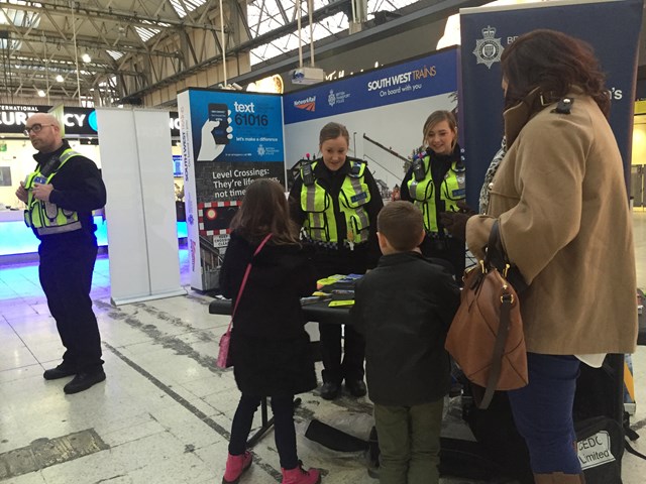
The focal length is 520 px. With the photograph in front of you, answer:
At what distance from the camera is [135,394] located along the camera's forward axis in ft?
10.2

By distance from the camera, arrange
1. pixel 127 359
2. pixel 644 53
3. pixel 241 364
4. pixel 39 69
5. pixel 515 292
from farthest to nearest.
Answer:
pixel 39 69, pixel 644 53, pixel 127 359, pixel 241 364, pixel 515 292

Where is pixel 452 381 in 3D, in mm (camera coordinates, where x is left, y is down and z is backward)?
(-733, 790, -2910)

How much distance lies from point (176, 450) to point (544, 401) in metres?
1.74

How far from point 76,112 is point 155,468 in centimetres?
710

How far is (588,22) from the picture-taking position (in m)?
2.06

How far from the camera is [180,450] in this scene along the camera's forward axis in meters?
2.42

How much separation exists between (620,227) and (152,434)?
2291 millimetres

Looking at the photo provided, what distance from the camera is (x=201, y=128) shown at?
561cm

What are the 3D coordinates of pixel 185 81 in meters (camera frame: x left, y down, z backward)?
(4.80, -5.61, -17.95)

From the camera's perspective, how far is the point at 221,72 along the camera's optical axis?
15.9 m

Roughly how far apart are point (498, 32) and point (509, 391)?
1.49 m

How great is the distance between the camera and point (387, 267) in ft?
5.76

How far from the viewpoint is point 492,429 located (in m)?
2.01

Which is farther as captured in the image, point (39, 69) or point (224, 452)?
point (39, 69)

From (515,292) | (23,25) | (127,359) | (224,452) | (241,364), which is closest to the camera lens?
(515,292)

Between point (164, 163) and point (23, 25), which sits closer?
point (164, 163)

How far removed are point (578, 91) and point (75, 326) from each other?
3.06m

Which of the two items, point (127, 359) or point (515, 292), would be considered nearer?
point (515, 292)

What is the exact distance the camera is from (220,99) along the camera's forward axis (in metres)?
5.71

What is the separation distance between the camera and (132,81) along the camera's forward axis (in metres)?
21.6

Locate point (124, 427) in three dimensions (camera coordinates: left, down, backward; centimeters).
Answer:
(104, 97, -269)

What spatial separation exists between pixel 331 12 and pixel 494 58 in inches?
359
